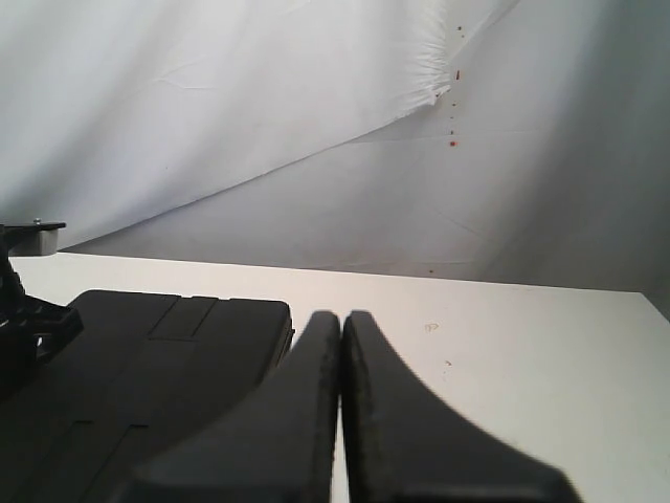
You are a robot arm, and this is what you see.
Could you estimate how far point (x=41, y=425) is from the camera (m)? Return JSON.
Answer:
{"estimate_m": 0.349}
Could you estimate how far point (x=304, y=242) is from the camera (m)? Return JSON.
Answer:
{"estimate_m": 0.959}
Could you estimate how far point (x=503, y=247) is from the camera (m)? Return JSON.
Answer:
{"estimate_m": 0.940}
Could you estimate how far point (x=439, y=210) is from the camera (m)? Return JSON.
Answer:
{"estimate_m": 0.921}
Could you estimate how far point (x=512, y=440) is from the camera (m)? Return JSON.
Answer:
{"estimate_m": 0.430}
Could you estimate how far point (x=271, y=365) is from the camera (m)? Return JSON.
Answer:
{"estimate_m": 0.427}
